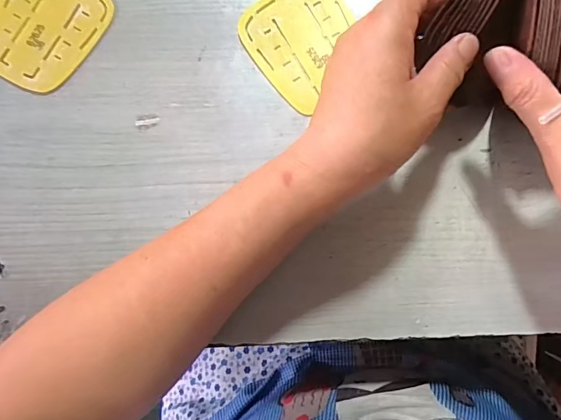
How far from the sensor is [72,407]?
222 mm

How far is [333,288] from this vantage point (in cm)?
29.6

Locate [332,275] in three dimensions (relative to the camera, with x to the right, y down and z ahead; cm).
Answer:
(3.6, 4.5, 29.6)

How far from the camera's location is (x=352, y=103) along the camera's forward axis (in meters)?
0.22

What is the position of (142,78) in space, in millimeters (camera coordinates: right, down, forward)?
(-93, -89, 308)

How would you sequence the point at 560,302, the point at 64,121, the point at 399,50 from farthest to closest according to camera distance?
the point at 64,121 → the point at 560,302 → the point at 399,50

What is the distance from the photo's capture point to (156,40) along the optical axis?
0.31m

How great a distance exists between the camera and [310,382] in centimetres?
34.5

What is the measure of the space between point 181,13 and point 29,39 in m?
0.10

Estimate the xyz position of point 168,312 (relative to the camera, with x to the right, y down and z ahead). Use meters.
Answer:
(-0.056, 0.052, 0.226)

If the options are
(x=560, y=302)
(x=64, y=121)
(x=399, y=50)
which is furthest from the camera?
(x=64, y=121)

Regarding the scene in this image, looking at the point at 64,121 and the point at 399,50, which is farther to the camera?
the point at 64,121

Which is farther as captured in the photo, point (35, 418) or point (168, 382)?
point (168, 382)

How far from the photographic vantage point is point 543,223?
283 mm

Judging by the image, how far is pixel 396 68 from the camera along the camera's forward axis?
8.40 inches

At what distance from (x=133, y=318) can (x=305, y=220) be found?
100 millimetres

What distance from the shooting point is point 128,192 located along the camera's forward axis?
0.30 metres

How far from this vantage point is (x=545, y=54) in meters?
0.23

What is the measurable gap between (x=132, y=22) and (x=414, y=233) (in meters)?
0.24

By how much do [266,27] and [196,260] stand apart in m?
0.17

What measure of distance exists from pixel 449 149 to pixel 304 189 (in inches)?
5.24

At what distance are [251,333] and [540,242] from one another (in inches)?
8.04
